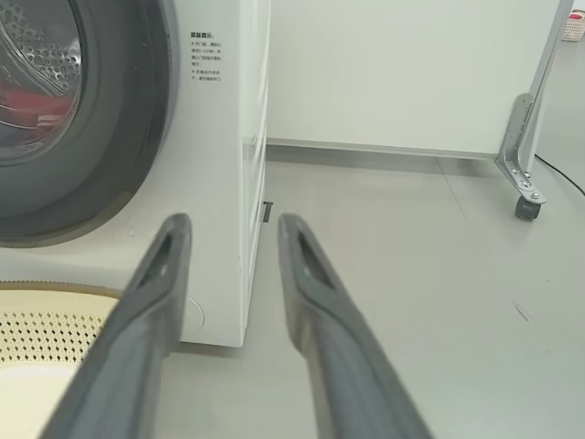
How far is point column 364, row 80 from where the picture was taken? Answer in a sentence.

From the lens, point column 364, row 80 is about 1012 millimetres away.

Range to point column 525, row 175? Answer in a sentence.

By my estimate, point column 525, row 175 is 1088 millimetres from the camera.

Can you tell me which is farther away, point column 258, row 333 or point column 540, row 235? Answer in a sentence.

Between point column 540, row 235 and point column 258, row 333, the one that lies farther from the camera is point column 540, row 235.

Give the depth of point column 294, row 141 relative to the camera. Answer in a sentence.

Relative to the camera, point column 294, row 141 sits at a depth of 1089 millimetres.

am i right that point column 99, row 10 is further from camera than point column 526, row 199
Answer yes or no.

No

Compute the norm of the vector from point column 258, row 333 to point column 526, row 199. Answer in a sentence.

The distance separating point column 258, row 333 and point column 526, row 199 is roughly 666 millimetres.

